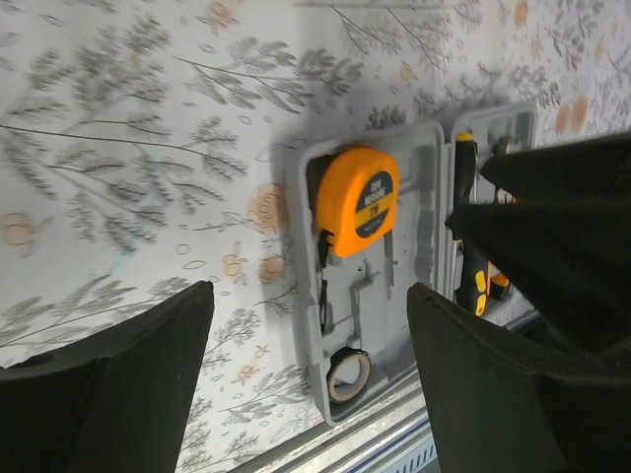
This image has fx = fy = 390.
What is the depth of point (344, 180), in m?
0.204
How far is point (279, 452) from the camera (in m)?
0.284
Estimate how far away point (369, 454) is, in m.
0.355
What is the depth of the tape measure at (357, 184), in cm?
22.5
